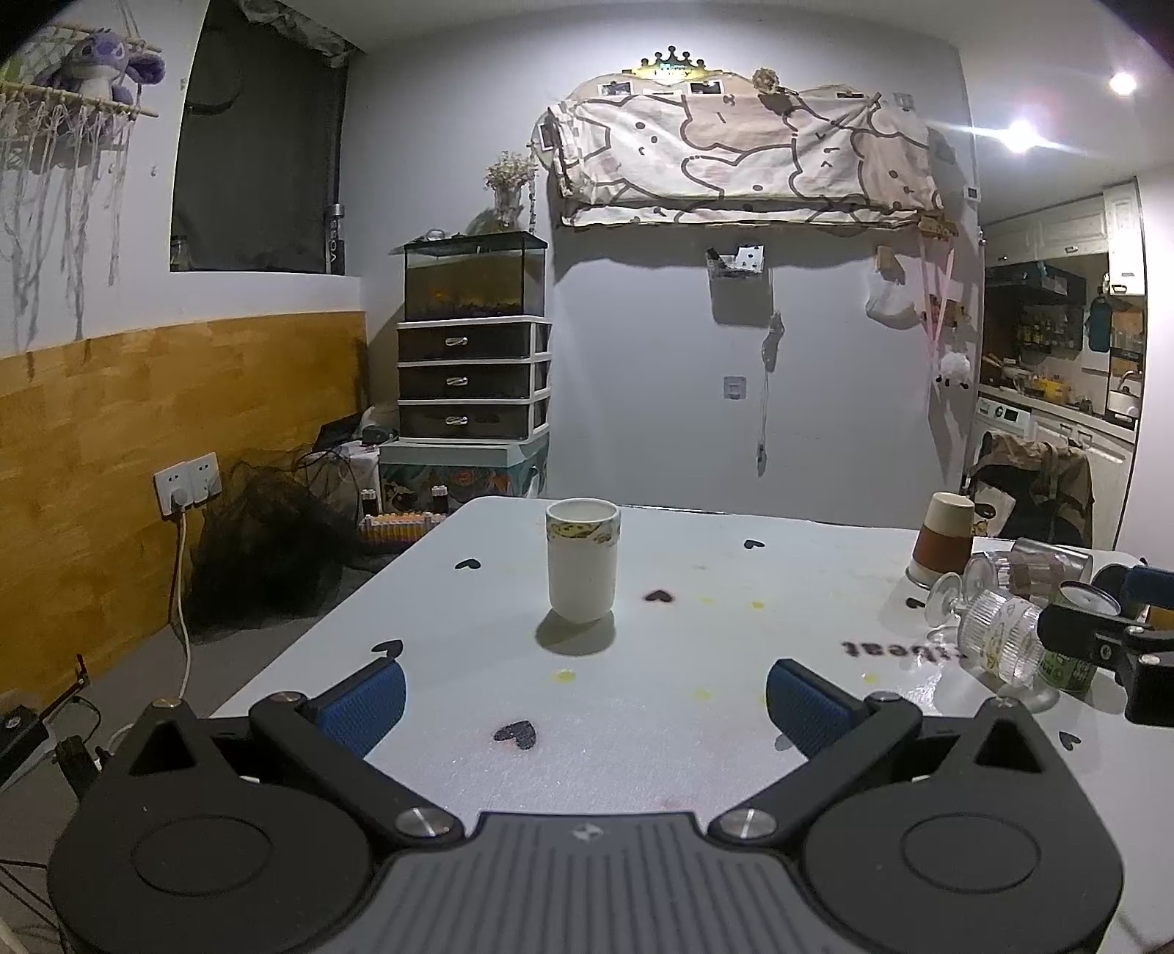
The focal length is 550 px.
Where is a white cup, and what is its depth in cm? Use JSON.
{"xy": [582, 560], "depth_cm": 46.0}
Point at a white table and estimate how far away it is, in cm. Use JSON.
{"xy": [661, 661], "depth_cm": 43.7}
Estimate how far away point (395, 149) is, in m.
1.175
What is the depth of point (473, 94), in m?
1.090
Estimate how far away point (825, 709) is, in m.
0.106
